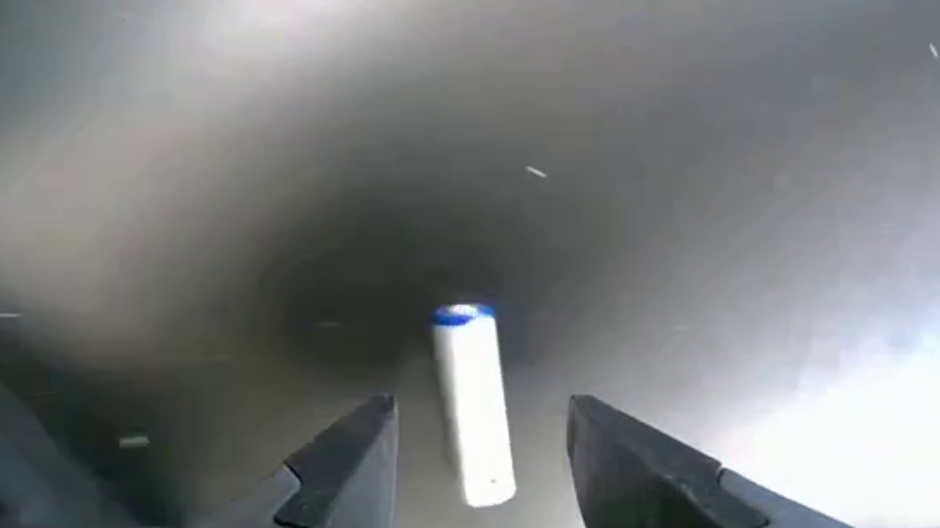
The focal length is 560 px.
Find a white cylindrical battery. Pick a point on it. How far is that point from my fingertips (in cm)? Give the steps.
Where the fingertips would meet: at (481, 414), depth: about 11.0 cm
White cylindrical battery: at (464, 326), depth: about 11.9 cm
Ahead = object depth - fingertip depth = 11.9 - 11.0 = 0.9 cm
Right of the fingertips: about -0.3 cm
Down from the fingertips: about -1.7 cm
Straight-line distance = sqrt(ahead^2 + right^2 + down^2) = sqrt(0.9^2 + (-0.3)^2 + (-1.7)^2) = 1.9 cm
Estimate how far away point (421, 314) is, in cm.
12.0
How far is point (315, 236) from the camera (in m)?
0.11
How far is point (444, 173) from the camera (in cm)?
11.1
